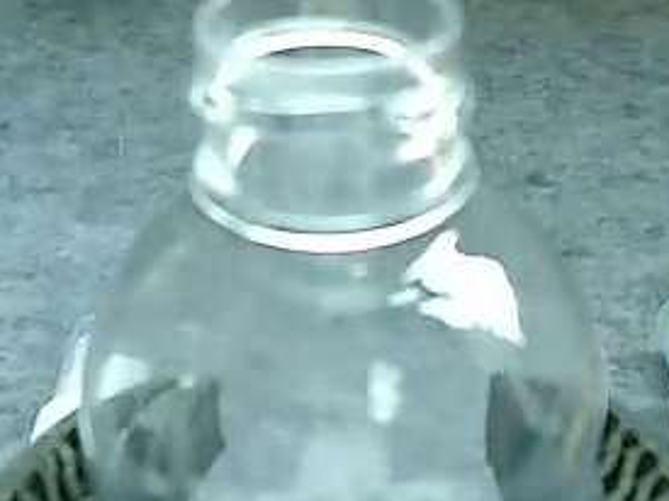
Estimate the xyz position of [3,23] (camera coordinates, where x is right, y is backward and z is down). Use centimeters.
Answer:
(-11.1, -36.9, -7.6)

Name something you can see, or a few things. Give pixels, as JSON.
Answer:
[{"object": "clear plastic bottle", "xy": [334, 322]}]

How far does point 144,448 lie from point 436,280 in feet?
0.103

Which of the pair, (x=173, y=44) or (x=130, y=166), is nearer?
(x=130, y=166)

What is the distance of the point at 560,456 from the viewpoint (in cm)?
10.2

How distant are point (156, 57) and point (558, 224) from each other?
0.144m

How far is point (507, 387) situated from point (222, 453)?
0.085ft

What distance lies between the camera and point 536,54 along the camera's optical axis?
0.330 metres

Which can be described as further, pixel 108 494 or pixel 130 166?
pixel 130 166

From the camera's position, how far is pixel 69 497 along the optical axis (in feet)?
0.350

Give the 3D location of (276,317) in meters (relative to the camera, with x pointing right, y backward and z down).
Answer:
(-0.005, -0.096, 0.006)

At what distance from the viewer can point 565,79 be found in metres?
0.319

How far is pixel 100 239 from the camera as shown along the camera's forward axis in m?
0.285

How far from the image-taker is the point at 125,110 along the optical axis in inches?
12.83

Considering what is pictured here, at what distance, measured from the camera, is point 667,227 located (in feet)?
0.889

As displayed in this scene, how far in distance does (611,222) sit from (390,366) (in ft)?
0.624

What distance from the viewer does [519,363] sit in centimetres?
9.9

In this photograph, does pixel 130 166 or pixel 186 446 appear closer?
pixel 186 446
